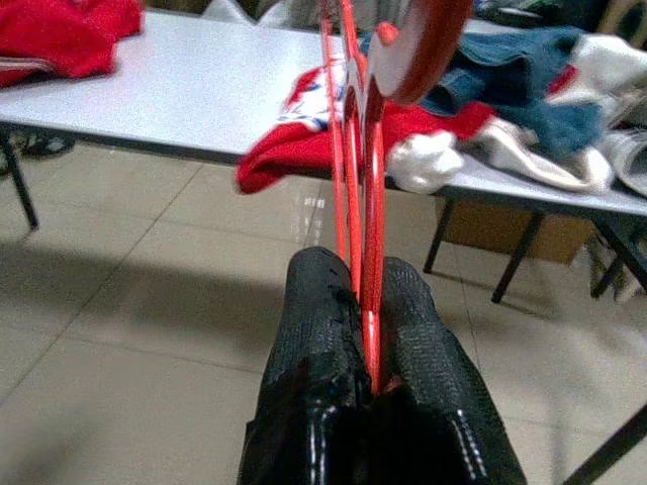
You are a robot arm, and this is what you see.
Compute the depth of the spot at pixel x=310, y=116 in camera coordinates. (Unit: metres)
0.439
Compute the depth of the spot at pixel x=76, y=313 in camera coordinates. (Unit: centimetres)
107.6
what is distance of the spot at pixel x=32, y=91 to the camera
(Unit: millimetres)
499
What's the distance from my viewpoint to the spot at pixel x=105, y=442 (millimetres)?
839
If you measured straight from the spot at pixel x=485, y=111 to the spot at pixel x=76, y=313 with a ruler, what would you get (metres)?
1.088
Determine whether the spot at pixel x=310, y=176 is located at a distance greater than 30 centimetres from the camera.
yes
